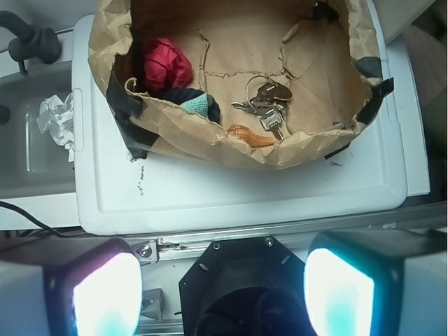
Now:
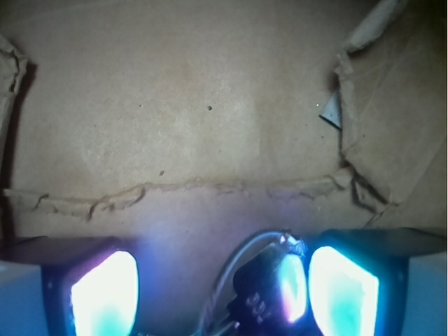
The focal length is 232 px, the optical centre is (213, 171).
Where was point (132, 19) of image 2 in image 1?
[233, 33]
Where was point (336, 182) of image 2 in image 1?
[281, 72]
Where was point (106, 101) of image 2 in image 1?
[226, 52]
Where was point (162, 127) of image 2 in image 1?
[240, 59]
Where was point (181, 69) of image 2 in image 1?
[244, 46]
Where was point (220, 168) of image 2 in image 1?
[253, 68]
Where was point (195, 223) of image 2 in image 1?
[247, 80]
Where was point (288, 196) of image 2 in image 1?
[269, 75]
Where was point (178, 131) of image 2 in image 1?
[243, 60]
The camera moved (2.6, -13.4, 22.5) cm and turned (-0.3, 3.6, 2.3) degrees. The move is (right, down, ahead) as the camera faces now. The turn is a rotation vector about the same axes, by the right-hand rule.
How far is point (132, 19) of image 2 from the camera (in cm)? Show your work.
In image 1: (233, 33)
Lens distortion: too large to triangulate
Estimated depth ≈ 7.0 cm
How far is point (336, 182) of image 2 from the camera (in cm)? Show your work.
In image 1: (281, 72)
Lens distortion: small
Without the rotation = (281, 72) rotated by (0.3, -3.6, -2.3) degrees = (262, 70)
Disparity in y = 70 − 182 = -112 px
Pixels from centre = 70 − 171 = -101 px
Depth = (focal length × move down − pixels from centre × move ahead) ÷ disparity = (232 × (-13.4) − (-101) × 22.5) ÷ (-112) = (-3108.8 − (-2272.5)) ÷ (-112) = -836.3 ÷ (-112) = 7.5 cm
